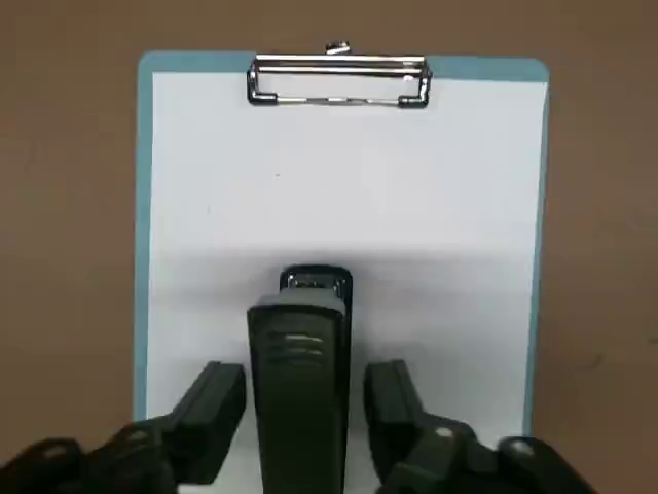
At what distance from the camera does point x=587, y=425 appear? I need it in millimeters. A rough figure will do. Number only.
217

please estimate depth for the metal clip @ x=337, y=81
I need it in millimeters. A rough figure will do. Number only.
210

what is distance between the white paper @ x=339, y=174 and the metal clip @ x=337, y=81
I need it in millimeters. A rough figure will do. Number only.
49

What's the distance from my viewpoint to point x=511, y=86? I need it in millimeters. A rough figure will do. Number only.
208

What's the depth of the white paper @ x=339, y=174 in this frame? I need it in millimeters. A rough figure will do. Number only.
213

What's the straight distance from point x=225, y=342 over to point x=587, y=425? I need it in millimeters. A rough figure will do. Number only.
205

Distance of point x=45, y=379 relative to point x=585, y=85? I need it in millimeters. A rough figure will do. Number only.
340

